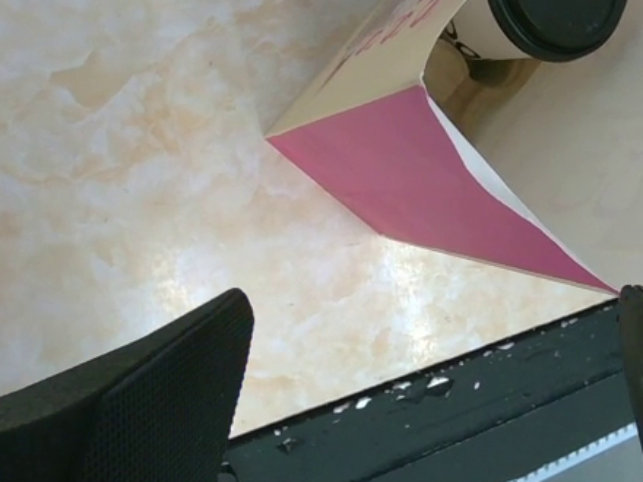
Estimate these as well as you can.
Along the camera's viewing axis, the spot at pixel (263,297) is 44.2 centimeters out.
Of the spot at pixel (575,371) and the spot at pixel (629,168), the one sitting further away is the spot at pixel (575,371).
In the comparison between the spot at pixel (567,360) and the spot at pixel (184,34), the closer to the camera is the spot at pixel (184,34).
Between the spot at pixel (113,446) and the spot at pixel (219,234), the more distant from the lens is the spot at pixel (219,234).
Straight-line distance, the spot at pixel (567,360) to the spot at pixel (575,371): 1.4 centimeters.
